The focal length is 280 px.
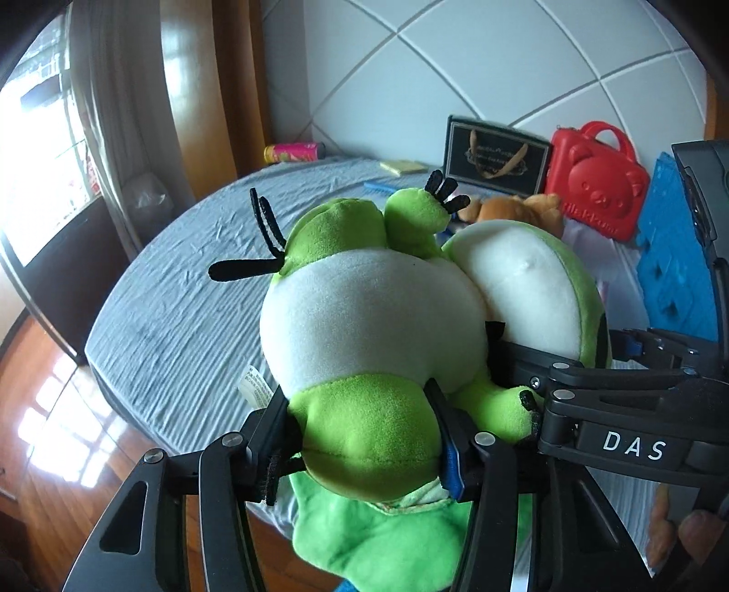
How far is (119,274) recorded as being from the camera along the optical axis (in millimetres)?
1170

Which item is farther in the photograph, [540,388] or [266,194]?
[266,194]

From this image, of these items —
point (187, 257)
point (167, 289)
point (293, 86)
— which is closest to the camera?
point (167, 289)

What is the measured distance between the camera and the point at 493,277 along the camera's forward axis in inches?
5.20

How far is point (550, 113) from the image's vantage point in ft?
1.613

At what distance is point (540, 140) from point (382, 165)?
44.9cm

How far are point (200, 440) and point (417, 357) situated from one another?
0.265 m

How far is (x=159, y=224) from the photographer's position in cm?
112.6

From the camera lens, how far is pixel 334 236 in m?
0.108

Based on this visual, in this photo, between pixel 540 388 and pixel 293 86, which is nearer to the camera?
pixel 540 388

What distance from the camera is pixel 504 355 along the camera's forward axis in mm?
118

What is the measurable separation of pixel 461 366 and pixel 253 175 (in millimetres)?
853

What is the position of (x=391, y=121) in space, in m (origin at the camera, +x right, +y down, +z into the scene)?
(0.097, -0.570, 0.703)

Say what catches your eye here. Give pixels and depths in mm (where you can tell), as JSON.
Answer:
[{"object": "round table", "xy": [182, 296], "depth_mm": 392}, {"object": "blue crate", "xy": [675, 255]}, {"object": "big green frog plush", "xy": [364, 318], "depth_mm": 95}]

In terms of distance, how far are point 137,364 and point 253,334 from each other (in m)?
0.191

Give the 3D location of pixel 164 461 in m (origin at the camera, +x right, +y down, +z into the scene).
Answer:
(-0.060, 0.046, 0.061)

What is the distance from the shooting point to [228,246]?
1.579ft

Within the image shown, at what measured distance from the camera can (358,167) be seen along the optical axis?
2.403 feet
